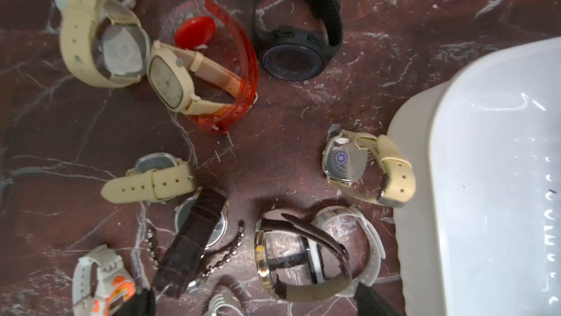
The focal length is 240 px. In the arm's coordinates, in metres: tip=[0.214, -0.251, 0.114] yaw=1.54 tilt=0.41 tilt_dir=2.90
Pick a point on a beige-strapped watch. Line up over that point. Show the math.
Beige-strapped watch: pixel (346, 152)
Going straight down, the gripper lands at: (242, 218)
Gap right in the image ≈ 0.080 m
Gap up in the image ≈ 0.051 m
Image right, in the arm's axes = (cos(yaw), sin(yaw)) = (cos(1.54), sin(1.54)) = (0.031, 1.000)
Image up, in the arm's axes = (-sin(yaw), cos(yaw)) = (-1.000, 0.031)
Move = gap right × image right + gap up × image up = 0.080 × (0.031, 1.000) + 0.051 × (-1.000, 0.031) = (-0.049, 0.082) m
Goal = tip + move = (0.214, -0.251) + (-0.049, 0.082) = (0.165, -0.169) m
Distance to move = √((-0.049)² + 0.082²) = 0.096 m
Lined up to begin with (within 0.02 m)? 0.096 ≥ 0.02, so no
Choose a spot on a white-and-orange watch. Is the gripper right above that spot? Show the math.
White-and-orange watch: pixel (94, 309)
Going straight down, the gripper lands at: (242, 218)
Gap right in the image ≈ -0.102 m
Gap up in the image ≈ -0.047 m
Image right, in the arm's axes = (cos(yaw), sin(yaw)) = (cos(1.54), sin(1.54)) = (0.031, 1.000)
Image up, in the arm's axes = (-sin(yaw), cos(yaw)) = (-1.000, 0.031)
Move = gap right × image right + gap up × image up = -0.102 × (0.031, 1.000) + (-0.047) × (-1.000, 0.031) = (0.044, -0.103) m
Goal = tip + move = (0.214, -0.251) + (0.044, -0.103) = (0.258, -0.354) m
Distance to move = √(0.044² + (-0.103)²) = 0.112 m
Lined up (within 0.02 m)? 0.112 ≥ 0.02, so no
